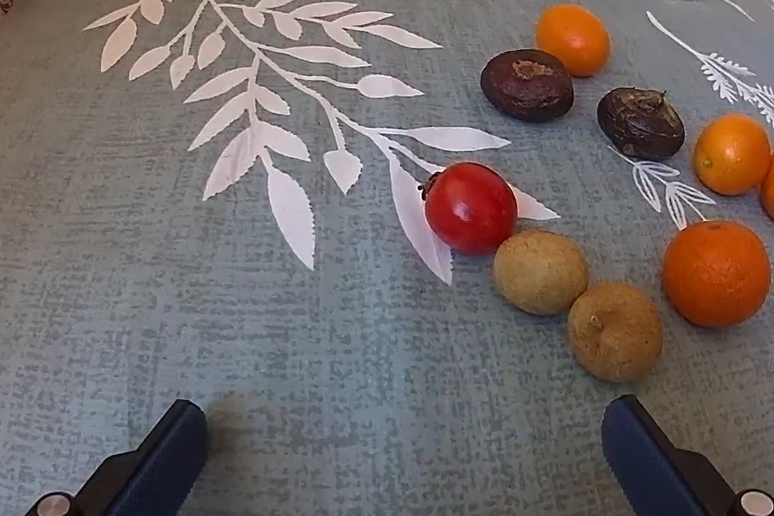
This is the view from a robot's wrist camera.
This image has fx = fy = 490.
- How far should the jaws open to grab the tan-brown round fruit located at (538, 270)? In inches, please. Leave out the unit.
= 1.1
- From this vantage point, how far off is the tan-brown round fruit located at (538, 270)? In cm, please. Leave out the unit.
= 13.4
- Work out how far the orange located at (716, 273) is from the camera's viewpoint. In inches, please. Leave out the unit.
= 5.1
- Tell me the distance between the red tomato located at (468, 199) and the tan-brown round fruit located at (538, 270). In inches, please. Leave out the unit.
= 1.2
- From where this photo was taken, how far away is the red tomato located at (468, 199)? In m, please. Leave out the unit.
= 0.145
